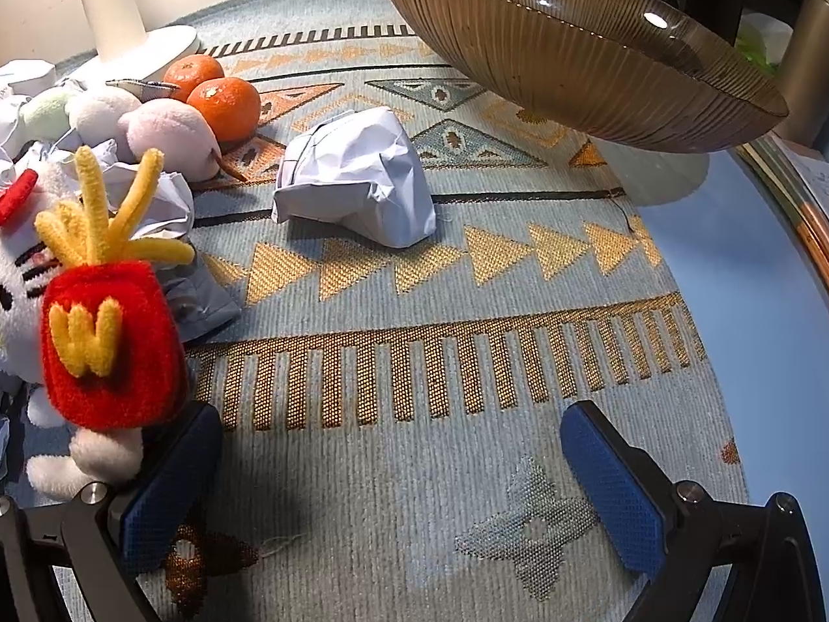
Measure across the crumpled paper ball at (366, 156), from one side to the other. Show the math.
True size ≈ 4.7 cm
Opposite edges: (349, 230), (378, 106)
Apparent size = √((378 - 349)² + (230 - 106)²) = 127 px
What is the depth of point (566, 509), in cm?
9.6
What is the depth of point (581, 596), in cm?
8.0
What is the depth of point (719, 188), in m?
0.179
